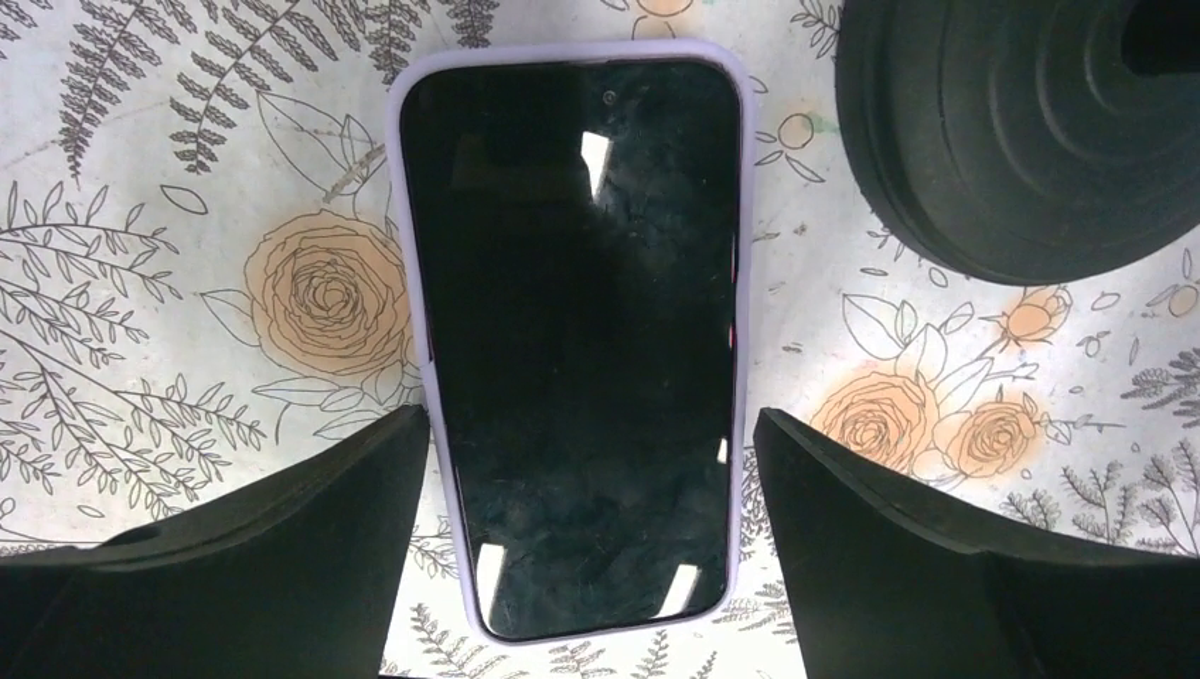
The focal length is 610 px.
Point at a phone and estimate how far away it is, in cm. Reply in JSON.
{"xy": [568, 147], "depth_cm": 12.7}
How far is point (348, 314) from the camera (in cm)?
14.1
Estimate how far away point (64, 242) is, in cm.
12.7
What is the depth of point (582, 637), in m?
0.17
